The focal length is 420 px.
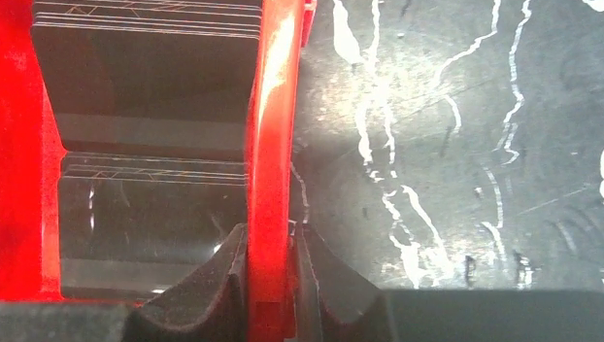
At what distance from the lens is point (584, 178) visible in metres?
0.178

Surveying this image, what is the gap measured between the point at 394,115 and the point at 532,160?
0.196 feet

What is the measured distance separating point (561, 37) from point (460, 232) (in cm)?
8.9

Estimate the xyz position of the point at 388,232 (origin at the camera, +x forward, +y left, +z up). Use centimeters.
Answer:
(18.4, -3.7, -2.7)

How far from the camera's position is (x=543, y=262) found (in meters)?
0.182

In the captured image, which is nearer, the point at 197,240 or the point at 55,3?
the point at 55,3

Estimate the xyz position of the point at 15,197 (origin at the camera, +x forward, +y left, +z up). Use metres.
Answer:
(0.160, 0.114, -0.011)

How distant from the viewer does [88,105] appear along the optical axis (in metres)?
0.160

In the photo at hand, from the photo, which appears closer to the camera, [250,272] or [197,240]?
[250,272]

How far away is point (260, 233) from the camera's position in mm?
108

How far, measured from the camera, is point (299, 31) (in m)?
0.106

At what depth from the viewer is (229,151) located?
0.569 feet

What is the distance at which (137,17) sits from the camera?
0.150 m

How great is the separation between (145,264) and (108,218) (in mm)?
24

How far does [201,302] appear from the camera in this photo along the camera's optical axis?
77mm

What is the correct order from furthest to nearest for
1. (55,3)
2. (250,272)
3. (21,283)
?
(21,283) > (55,3) > (250,272)

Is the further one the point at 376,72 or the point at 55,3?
the point at 376,72

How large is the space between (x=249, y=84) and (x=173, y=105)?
31 mm

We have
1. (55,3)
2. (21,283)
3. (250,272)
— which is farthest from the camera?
(21,283)

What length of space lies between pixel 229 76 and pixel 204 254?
7.3cm

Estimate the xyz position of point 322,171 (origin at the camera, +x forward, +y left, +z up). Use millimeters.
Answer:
(184, -9, 0)

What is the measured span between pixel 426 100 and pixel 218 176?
93mm

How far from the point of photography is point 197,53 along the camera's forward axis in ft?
0.515
